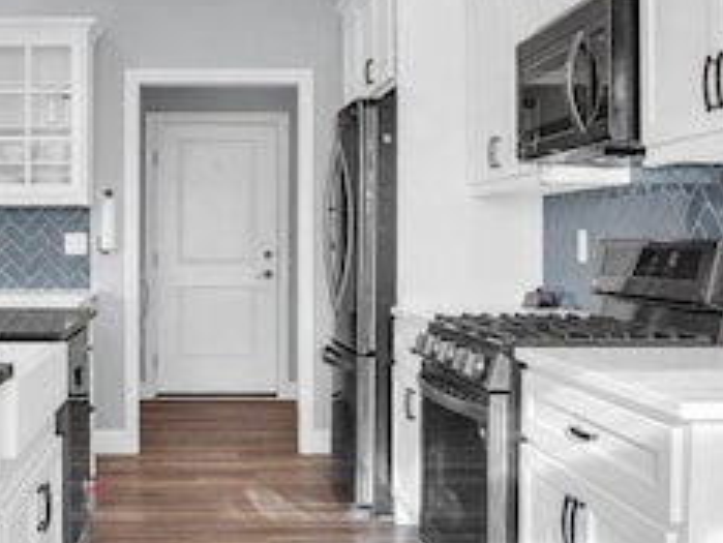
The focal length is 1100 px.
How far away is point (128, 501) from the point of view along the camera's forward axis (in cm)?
485

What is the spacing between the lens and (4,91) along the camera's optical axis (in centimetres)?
564

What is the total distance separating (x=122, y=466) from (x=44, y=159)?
1.68m

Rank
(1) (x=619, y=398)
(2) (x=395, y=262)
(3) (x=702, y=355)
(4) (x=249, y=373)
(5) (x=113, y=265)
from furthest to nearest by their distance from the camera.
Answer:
(4) (x=249, y=373) > (5) (x=113, y=265) > (2) (x=395, y=262) > (3) (x=702, y=355) > (1) (x=619, y=398)

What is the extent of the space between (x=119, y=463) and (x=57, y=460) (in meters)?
2.74

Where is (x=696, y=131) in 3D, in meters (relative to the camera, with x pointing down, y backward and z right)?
(-0.31, -2.55, 0.73)

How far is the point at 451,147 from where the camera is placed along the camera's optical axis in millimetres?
4636

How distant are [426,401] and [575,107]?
102cm

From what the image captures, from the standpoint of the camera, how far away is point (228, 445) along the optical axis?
20.7ft

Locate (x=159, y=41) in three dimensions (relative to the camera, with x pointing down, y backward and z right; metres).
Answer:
(-1.29, -6.05, -1.14)

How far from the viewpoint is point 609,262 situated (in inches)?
145

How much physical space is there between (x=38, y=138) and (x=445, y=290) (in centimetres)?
243

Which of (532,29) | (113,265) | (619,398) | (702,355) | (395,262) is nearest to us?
(619,398)

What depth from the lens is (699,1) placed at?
252cm

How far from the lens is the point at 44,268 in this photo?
601cm

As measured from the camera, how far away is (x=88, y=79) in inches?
224

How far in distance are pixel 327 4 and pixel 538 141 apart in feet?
9.99

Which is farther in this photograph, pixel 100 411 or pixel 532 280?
pixel 100 411

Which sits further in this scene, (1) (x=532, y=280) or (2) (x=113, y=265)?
(2) (x=113, y=265)

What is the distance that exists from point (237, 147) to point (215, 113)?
30 centimetres

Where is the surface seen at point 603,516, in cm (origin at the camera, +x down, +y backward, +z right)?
(49, -228, 47)

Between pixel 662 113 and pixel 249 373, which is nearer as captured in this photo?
pixel 662 113

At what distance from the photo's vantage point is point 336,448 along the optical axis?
5232 mm
